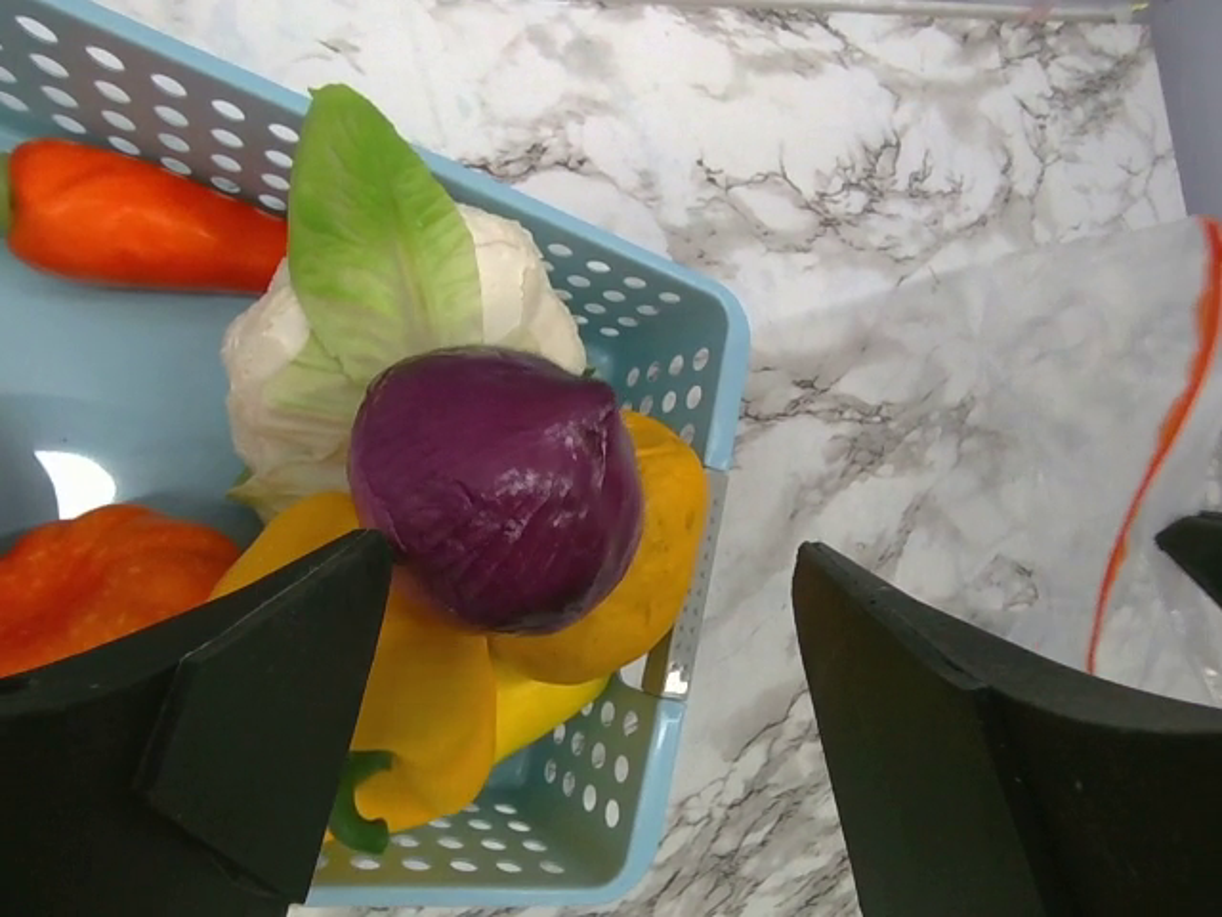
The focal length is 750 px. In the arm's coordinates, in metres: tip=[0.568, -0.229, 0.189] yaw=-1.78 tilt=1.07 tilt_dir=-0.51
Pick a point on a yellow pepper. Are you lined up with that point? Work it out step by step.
Yellow pepper: pixel (411, 709)
Where the gripper would land if lowered vertically: (561, 561)
Error right in the picture ≈ -0.026 m
Error up in the picture ≈ -0.032 m
Picture right, in the arm's axes = (cos(yaw), sin(yaw)) = (cos(-1.78), sin(-1.78)) = (-0.208, -0.978)
Picture up, in the arm's axes = (-sin(yaw), cos(yaw)) = (0.978, -0.208)
Move = error right × picture right + error up × picture up = -0.026 × (-0.208, -0.978) + (-0.032) × (0.978, -0.208) = (-0.026, 0.032) m
Target = tip + move = (0.568, -0.229) + (-0.026, 0.032) = (0.542, -0.197) m
Length of the move = √((-0.026)² + 0.032²) = 0.041 m
Lined up (within 0.02 m)? 0.041 ≥ 0.02, so no
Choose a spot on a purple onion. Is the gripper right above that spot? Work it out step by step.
Purple onion: pixel (499, 480)
Where the gripper would land if lowered vertically: (561, 561)
Error right in the picture ≈ -0.015 m
Error up in the picture ≈ 0.016 m
Picture right, in the arm's axes = (cos(yaw), sin(yaw)) = (cos(-1.78), sin(-1.78)) = (-0.208, -0.978)
Picture up, in the arm's axes = (-sin(yaw), cos(yaw)) = (0.978, -0.208)
Move = error right × picture right + error up × picture up = -0.015 × (-0.208, -0.978) + 0.016 × (0.978, -0.208) = (0.019, 0.011) m
Target = tip + move = (0.568, -0.229) + (0.019, 0.011) = (0.587, -0.218) m
Length of the move = √(0.019² + 0.011²) = 0.022 m
Lined up (within 0.02 m)? 0.022 ≥ 0.02, so no
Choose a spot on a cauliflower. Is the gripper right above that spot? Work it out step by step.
Cauliflower: pixel (392, 258)
Where the gripper would land if lowered vertically: (561, 561)
Error right in the picture ≈ -0.028 m
Error up in the picture ≈ 0.080 m
Picture right, in the arm's axes = (cos(yaw), sin(yaw)) = (cos(-1.78), sin(-1.78)) = (-0.208, -0.978)
Picture up, in the arm's axes = (-sin(yaw), cos(yaw)) = (0.978, -0.208)
Move = error right × picture right + error up × picture up = -0.028 × (-0.208, -0.978) + 0.080 × (0.978, -0.208) = (0.084, 0.011) m
Target = tip + move = (0.568, -0.229) + (0.084, 0.011) = (0.652, -0.218) m
Length of the move = √(0.084² + 0.011²) = 0.085 m
Lined up (within 0.02 m)? 0.085 ≥ 0.02, so no
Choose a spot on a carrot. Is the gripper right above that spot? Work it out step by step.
Carrot: pixel (134, 218)
Where the gripper would land if lowered vertically: (561, 561)
Error right in the picture ≈ -0.092 m
Error up in the picture ≈ 0.102 m
Picture right, in the arm's axes = (cos(yaw), sin(yaw)) = (cos(-1.78), sin(-1.78)) = (-0.208, -0.978)
Picture up, in the arm's axes = (-sin(yaw), cos(yaw)) = (0.978, -0.208)
Move = error right × picture right + error up × picture up = -0.092 × (-0.208, -0.978) + 0.102 × (0.978, -0.208) = (0.119, 0.069) m
Target = tip + move = (0.568, -0.229) + (0.119, 0.069) = (0.687, -0.160) m
Length of the move = √(0.119² + 0.069²) = 0.138 m
Lined up (within 0.02 m)? 0.138 ≥ 0.02, so no
